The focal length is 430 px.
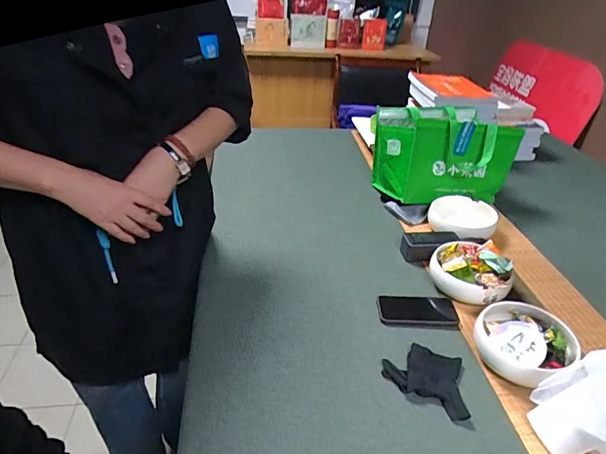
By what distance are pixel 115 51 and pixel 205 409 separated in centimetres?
55.1

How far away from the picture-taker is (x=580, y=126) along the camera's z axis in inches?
93.31

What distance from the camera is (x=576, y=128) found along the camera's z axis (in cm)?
237.1

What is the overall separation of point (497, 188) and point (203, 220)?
0.787 m

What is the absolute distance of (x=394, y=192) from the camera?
1132mm

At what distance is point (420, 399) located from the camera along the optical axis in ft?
2.171

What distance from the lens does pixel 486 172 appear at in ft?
3.629

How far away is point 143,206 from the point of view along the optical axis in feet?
2.192

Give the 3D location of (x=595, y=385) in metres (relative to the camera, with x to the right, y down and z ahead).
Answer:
(0.376, 0.204, 0.547)

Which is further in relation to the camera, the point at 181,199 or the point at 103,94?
the point at 181,199

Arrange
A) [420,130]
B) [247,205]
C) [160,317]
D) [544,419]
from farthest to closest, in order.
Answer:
[247,205] → [420,130] → [160,317] → [544,419]

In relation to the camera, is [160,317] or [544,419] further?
[160,317]

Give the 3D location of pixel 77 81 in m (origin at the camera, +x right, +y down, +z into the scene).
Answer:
(-0.328, -0.212, 0.618)

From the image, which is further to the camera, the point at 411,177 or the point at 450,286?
the point at 411,177

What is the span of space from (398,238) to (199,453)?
0.665m

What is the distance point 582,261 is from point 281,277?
79.4 centimetres

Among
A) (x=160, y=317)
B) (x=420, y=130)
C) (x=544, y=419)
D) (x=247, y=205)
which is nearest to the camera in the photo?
(x=544, y=419)

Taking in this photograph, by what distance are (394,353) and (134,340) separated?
55.5 cm

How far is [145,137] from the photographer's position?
0.701 metres

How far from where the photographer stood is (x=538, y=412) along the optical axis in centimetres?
61.7

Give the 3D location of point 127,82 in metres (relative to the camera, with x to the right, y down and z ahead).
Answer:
(-0.263, -0.216, 0.635)

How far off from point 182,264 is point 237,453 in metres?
0.368

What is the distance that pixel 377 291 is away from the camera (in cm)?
86.2
